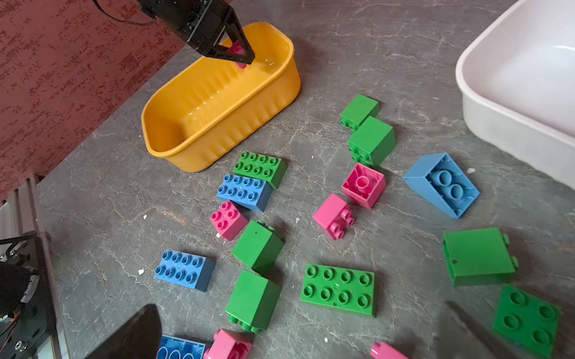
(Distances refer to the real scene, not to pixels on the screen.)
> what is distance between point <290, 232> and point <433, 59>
27.8 centimeters.
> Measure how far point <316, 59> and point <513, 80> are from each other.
26.4 centimeters.
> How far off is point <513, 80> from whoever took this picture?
29.0 centimeters.
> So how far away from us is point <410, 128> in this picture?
32.0 centimeters.
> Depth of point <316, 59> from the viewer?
44.8 centimeters.
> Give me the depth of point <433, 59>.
35.4 centimeters.
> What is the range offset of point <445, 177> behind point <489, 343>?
17.8 centimeters.
